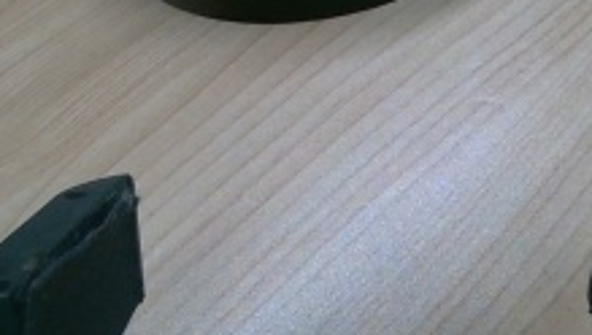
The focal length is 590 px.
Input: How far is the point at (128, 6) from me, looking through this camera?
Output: 20.7 centimeters
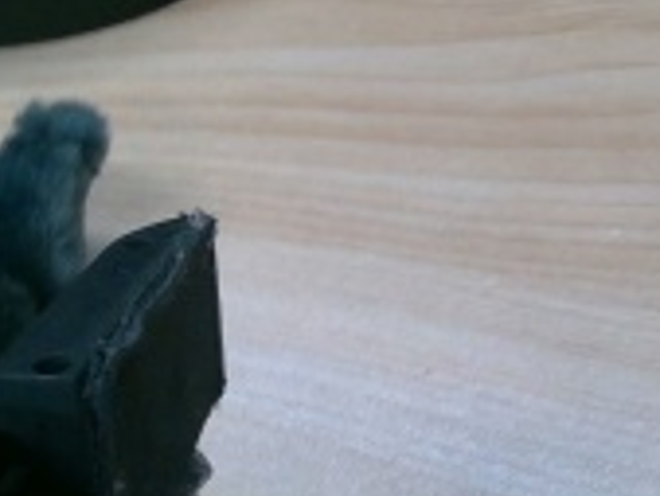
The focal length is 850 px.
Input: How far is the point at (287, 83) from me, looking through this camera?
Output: 20.8 centimeters
